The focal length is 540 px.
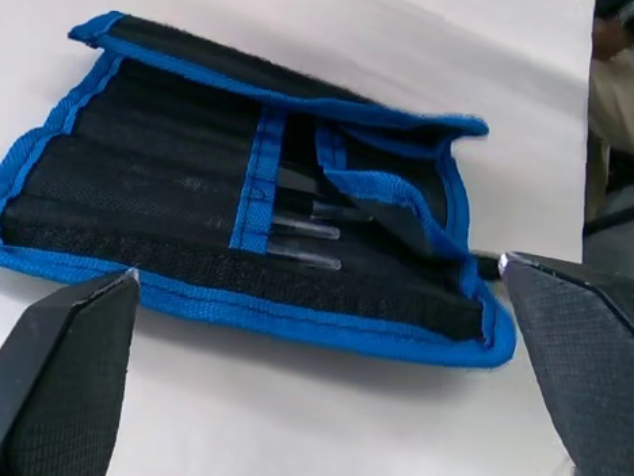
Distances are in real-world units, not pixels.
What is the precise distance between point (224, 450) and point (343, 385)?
0.137ft

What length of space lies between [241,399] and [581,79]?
40.6 cm

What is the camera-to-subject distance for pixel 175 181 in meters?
0.187

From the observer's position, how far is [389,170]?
23.2 centimetres

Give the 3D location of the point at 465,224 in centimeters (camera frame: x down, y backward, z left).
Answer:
(-0.6, -22.1, -5.9)

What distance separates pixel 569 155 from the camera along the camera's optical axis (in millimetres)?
333

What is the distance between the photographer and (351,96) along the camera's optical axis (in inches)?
10.27

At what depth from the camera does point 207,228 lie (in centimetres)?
17.4

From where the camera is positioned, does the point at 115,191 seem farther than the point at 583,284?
Yes

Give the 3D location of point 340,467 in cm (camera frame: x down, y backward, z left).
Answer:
(6.2, -14.6, -0.6)

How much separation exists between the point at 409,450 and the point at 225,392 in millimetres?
56

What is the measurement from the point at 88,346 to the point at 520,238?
216mm

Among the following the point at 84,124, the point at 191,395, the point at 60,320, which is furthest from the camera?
the point at 84,124

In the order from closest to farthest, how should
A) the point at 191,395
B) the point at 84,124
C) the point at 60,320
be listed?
the point at 60,320, the point at 191,395, the point at 84,124

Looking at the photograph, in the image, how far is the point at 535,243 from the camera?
250 millimetres

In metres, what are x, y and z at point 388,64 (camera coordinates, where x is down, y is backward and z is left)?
(-0.108, -0.334, -0.044)

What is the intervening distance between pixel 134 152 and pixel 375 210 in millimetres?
91

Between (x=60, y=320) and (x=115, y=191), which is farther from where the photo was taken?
(x=115, y=191)

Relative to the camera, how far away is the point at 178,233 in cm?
16.6

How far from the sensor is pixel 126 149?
0.192 m

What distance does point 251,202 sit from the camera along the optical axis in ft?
0.625

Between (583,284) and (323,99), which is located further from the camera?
(323,99)
